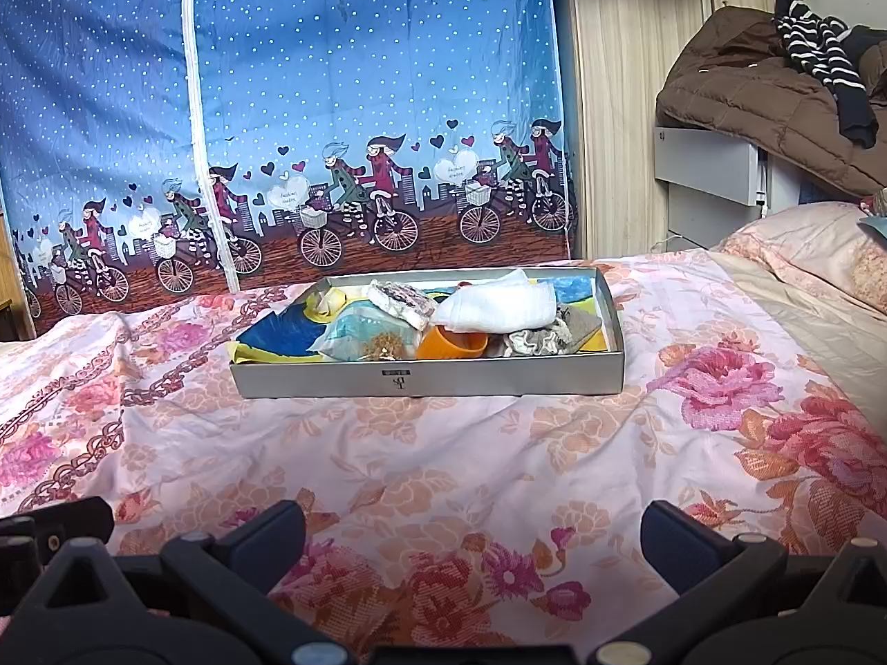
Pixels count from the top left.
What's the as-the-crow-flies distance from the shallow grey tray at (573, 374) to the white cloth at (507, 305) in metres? 0.083 metres.
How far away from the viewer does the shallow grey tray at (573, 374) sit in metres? 0.437 metres.
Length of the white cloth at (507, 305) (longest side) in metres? 0.108 metres.
